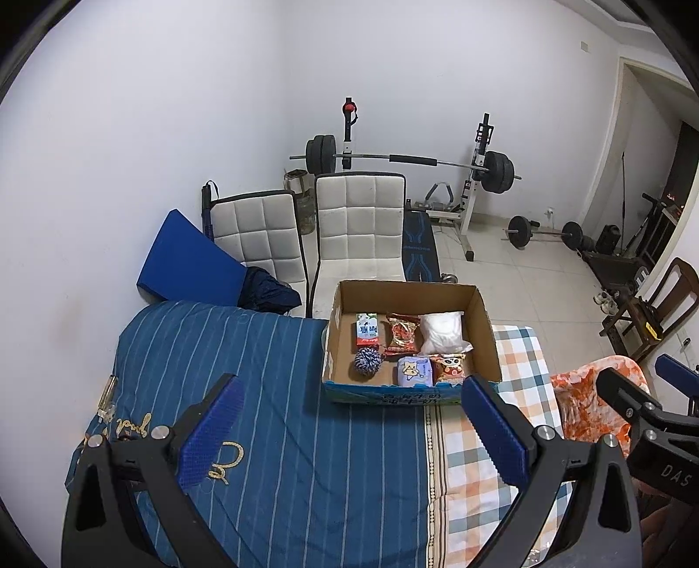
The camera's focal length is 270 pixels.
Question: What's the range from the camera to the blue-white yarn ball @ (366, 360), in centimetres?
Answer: approximately 53.0 cm

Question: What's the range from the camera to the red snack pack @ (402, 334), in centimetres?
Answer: approximately 59.1 cm

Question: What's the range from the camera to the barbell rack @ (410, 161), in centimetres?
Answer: approximately 167.0 cm

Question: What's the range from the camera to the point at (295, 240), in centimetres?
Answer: approximately 109.8 cm

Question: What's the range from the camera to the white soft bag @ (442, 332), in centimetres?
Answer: approximately 54.7 cm

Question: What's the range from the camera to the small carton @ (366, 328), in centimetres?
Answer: approximately 59.7 cm

